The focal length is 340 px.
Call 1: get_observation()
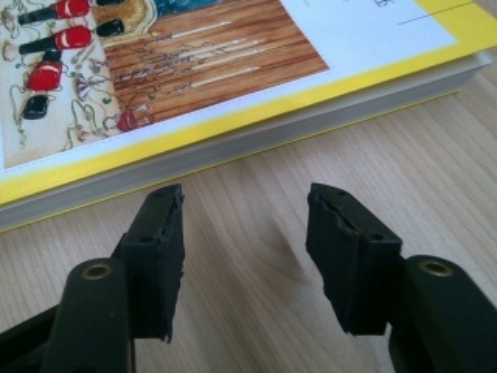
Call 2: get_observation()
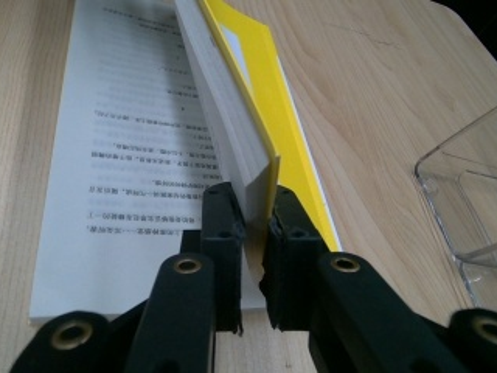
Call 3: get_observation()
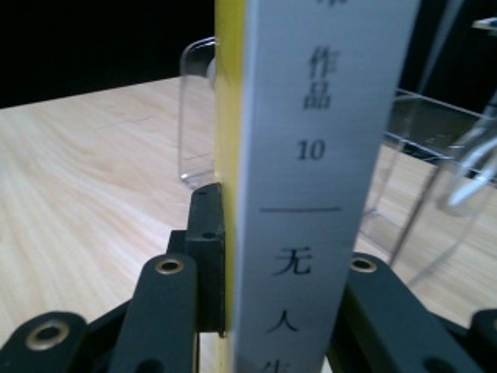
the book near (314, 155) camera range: 2 in
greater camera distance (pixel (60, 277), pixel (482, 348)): pixel (60, 277)
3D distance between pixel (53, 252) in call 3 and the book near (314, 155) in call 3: 11 in
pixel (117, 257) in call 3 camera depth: 11 in
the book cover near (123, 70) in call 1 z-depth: 5 in
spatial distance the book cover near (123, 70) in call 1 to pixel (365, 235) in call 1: 4 in
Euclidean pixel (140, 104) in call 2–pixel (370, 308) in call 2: 7 in
